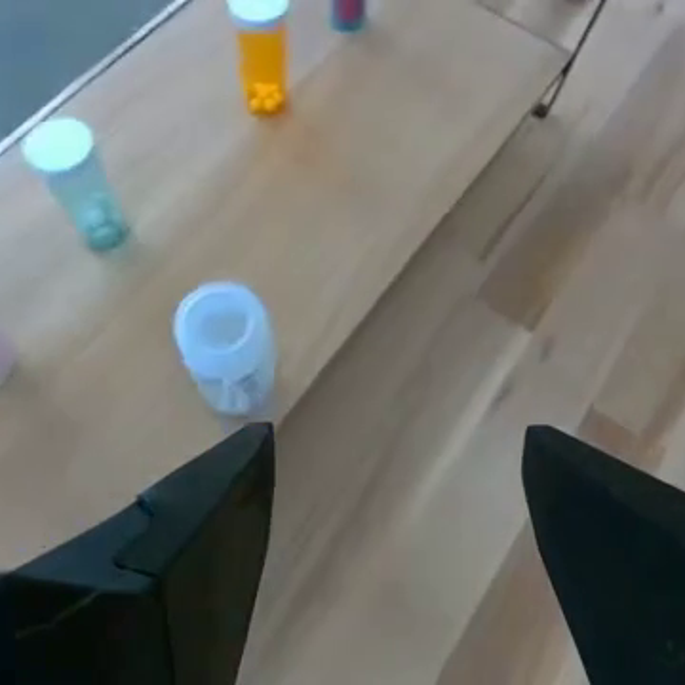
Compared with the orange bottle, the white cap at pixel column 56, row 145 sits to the left in the photo.
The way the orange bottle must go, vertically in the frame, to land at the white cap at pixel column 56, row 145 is down.
